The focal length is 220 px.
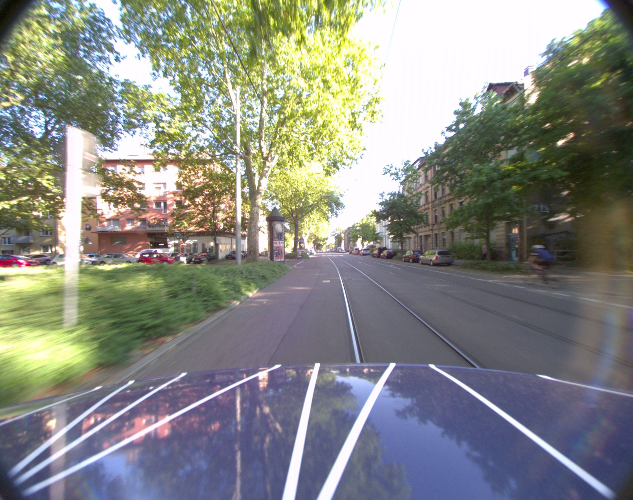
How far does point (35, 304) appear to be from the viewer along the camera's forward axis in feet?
12.8

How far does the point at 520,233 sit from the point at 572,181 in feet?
19.4

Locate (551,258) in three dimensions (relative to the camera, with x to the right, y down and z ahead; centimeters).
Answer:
(872, 24, 830)

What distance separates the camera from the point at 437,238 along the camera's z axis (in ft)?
108

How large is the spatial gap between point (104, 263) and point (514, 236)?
127 ft

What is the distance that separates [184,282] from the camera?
19.8ft

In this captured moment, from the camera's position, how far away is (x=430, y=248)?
35178mm

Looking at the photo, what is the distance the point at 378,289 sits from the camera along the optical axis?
902cm

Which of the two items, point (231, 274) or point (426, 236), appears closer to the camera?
point (231, 274)

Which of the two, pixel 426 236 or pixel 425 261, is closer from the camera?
pixel 425 261

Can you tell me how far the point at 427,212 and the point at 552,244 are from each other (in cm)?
1775

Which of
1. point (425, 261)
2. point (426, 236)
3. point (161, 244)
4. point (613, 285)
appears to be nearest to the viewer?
point (613, 285)

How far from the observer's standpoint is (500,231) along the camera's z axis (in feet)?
68.2

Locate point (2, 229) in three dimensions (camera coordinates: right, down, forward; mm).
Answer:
(-45038, -3266, 31737)

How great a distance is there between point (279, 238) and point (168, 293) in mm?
12060

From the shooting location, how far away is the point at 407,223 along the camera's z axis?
105 ft

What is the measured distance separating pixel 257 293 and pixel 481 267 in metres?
14.7

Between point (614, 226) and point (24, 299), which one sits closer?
point (24, 299)

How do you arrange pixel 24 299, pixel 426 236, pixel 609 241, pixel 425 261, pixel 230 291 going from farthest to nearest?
pixel 426 236, pixel 425 261, pixel 609 241, pixel 230 291, pixel 24 299

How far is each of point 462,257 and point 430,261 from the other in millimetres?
6564

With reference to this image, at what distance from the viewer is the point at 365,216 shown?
200 feet

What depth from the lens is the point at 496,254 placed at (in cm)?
2059

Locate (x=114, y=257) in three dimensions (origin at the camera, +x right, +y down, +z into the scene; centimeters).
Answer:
(-2054, 55, 2247)
